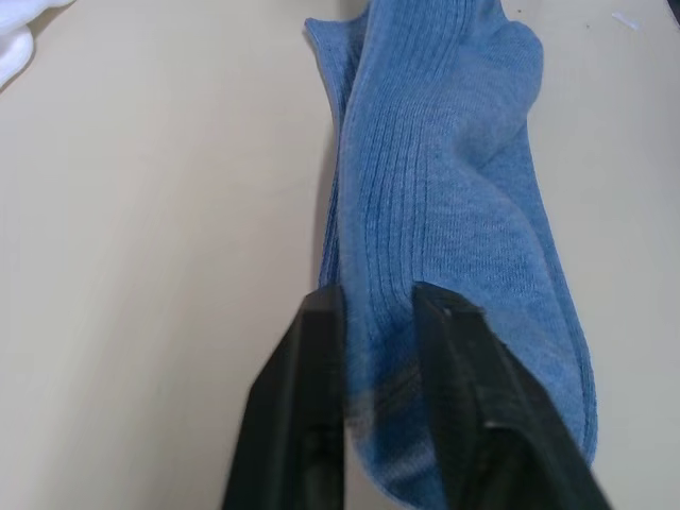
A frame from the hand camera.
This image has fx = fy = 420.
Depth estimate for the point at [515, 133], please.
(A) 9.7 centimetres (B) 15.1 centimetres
B

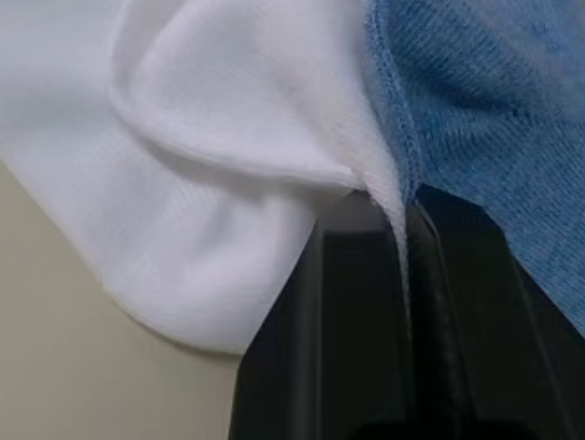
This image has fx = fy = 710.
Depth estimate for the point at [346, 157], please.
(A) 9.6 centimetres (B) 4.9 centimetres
A

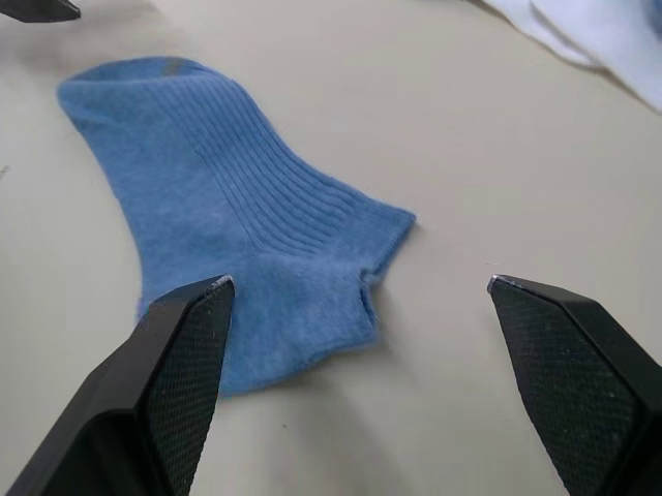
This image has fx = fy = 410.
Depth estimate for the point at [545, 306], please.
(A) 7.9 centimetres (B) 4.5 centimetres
A

